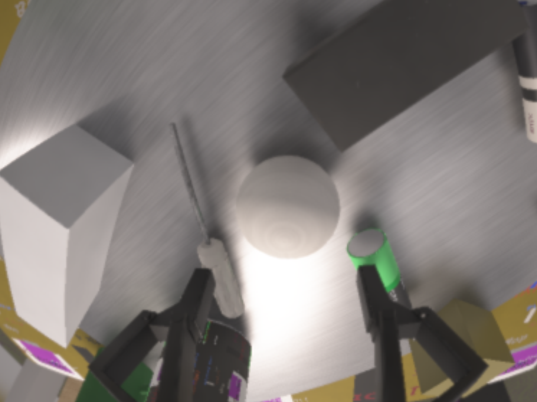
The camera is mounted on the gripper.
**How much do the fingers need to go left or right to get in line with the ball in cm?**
Right by 0.4 cm

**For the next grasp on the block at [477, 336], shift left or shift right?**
Right

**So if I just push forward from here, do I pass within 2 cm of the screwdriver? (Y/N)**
N

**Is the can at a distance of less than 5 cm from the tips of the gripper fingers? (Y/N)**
N

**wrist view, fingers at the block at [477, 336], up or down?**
Down

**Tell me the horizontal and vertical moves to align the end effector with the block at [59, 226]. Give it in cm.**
Left by 8.3 cm; up by 4.7 cm

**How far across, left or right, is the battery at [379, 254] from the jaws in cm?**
Right by 4.5 cm

